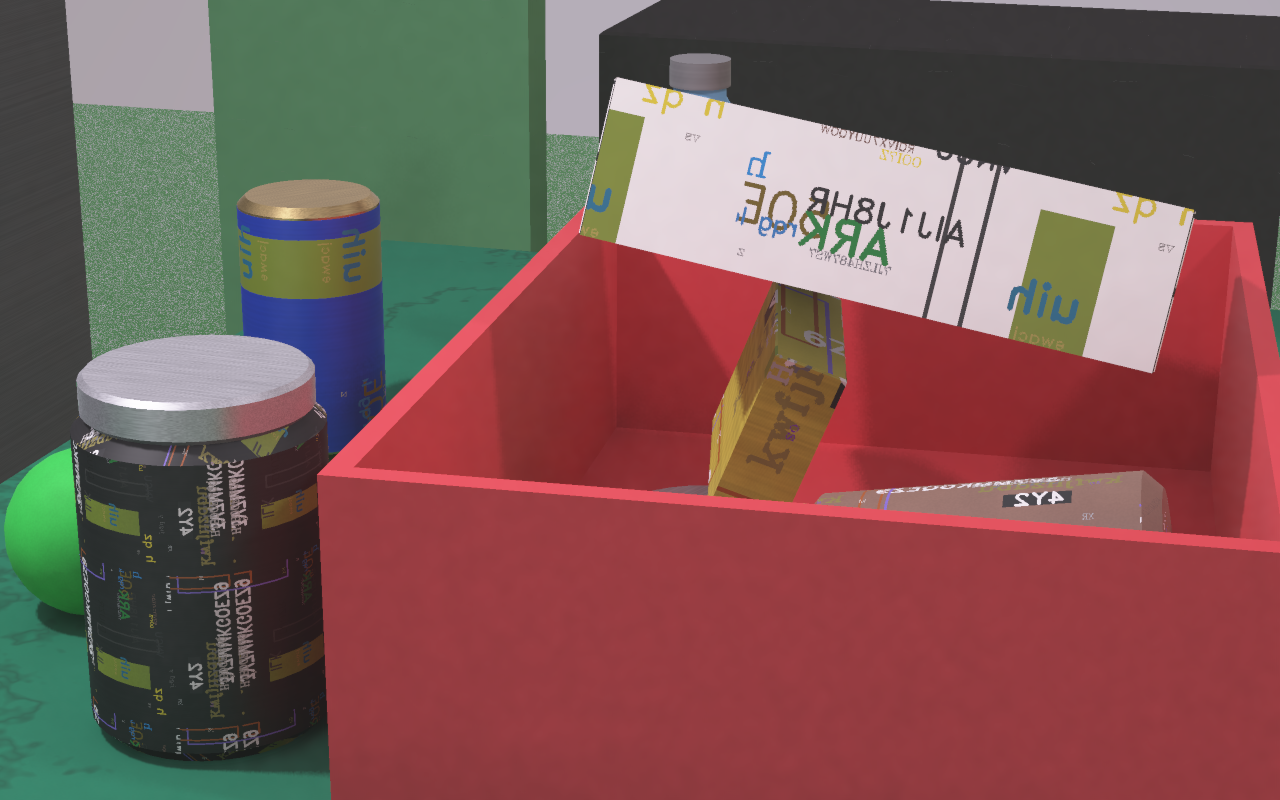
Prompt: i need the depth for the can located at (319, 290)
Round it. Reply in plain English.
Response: Around 103 cm.

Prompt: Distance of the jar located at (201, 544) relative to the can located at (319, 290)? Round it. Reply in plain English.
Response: ~30 cm

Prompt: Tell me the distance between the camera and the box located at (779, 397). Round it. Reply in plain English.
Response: It's about 84 cm away.

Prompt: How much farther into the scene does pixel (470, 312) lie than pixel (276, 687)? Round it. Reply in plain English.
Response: Roughly 53 cm.

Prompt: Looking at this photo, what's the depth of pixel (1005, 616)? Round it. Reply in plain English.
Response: 66 cm or so.

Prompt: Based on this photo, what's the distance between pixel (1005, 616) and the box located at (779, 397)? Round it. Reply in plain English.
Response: My estimate is 20 cm.

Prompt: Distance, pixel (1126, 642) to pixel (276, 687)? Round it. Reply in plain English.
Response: Best guess: 29 cm.

